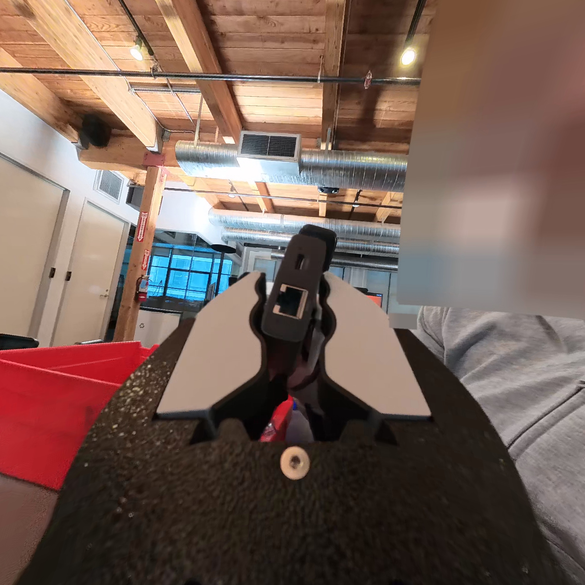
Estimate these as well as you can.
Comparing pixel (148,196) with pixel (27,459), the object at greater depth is pixel (148,196).
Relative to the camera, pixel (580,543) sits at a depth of 140 mm.
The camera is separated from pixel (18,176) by 3109 mm.
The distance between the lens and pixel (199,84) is 2431 mm.
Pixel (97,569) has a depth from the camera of 37 mm.
